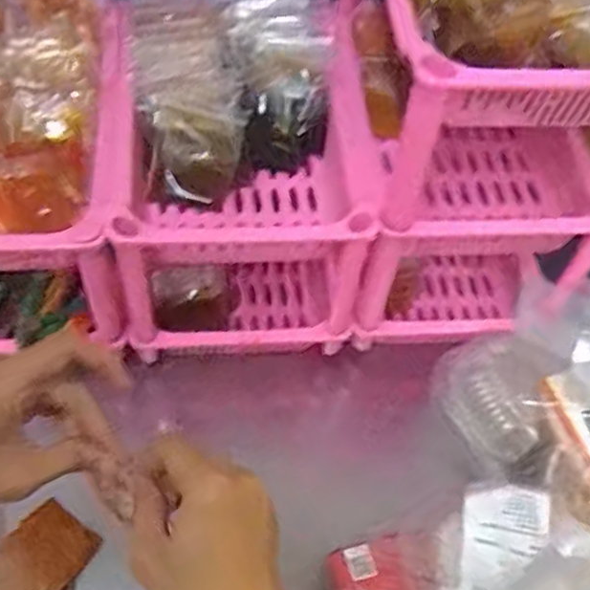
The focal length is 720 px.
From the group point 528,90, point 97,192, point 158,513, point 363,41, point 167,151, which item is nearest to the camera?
point 158,513

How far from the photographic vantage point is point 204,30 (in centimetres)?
66.7

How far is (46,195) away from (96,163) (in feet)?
0.196

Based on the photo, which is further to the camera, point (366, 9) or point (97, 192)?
point (366, 9)

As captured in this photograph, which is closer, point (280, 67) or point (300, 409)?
point (280, 67)

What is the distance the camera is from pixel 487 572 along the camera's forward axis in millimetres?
457

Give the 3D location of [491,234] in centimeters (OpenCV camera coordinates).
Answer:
(15.7, -4.8, 57.9)

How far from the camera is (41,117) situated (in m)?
0.618

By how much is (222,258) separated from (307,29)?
23.4 centimetres

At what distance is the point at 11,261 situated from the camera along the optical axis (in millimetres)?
560

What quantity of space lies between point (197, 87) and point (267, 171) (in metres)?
0.096

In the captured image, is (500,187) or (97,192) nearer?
(97,192)

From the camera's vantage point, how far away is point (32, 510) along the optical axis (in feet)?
1.910

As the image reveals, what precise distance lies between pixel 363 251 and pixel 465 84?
0.540ft

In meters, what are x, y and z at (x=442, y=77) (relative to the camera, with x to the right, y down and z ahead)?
(0.088, -0.130, 0.440)

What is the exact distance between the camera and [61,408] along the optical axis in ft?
1.248

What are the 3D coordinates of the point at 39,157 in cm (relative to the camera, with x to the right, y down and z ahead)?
(-21.3, -11.4, 60.4)

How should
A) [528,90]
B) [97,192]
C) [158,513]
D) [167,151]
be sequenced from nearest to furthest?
[158,513] < [528,90] < [97,192] < [167,151]

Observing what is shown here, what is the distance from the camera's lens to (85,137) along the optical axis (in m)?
0.600

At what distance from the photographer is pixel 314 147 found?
648 millimetres

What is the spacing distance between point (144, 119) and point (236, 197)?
0.104 meters

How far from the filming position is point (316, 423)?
2.382 ft

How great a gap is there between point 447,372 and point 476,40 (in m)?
0.276
